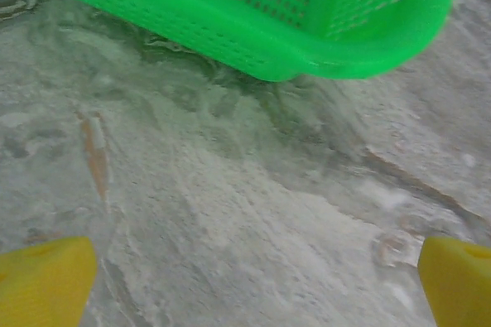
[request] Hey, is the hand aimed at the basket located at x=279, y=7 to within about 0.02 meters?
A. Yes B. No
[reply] B
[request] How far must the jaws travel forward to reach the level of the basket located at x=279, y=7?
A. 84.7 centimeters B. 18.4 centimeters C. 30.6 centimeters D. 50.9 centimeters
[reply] B
